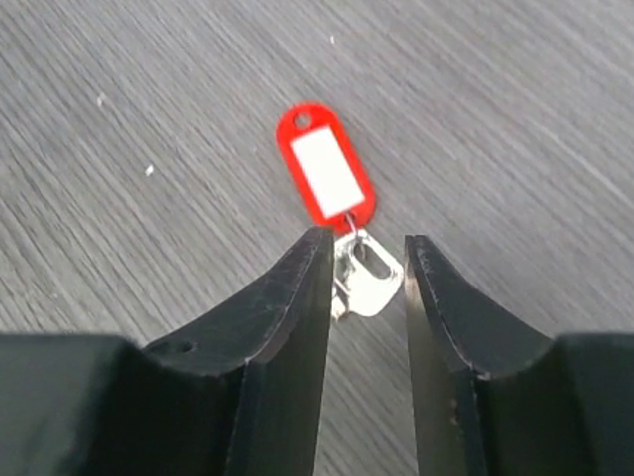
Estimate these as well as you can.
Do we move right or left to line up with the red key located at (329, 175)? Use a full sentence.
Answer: To center on the red key located at (329, 175), the arm must translate left.
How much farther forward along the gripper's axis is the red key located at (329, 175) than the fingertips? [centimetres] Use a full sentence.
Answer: The approach depth from the fingertips to the red key located at (329, 175) is about 4.2 centimetres.
